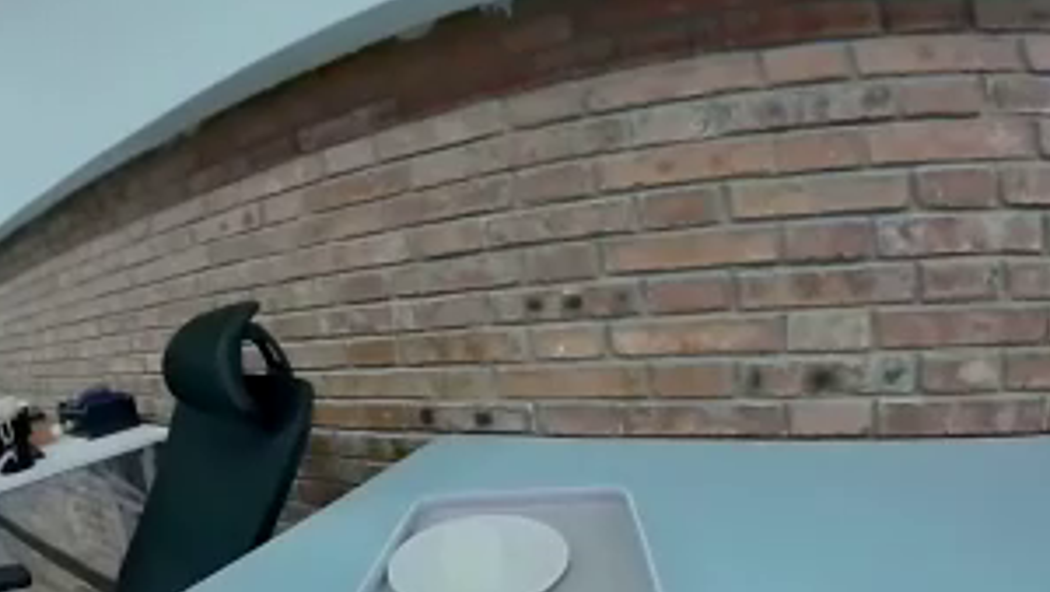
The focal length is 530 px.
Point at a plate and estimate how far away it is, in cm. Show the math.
Location: (474, 562)
Endpoints: (390, 563), (565, 563)
Size in pixels = 565 - 390 = 175 px
Real size ~ 15.3 cm
Depth = focal length * real size / size in pixels = 530 * 15.3 / 175 = 46.3 cm
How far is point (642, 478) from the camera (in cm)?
62.6
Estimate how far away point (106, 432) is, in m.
1.230
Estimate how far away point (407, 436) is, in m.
0.945
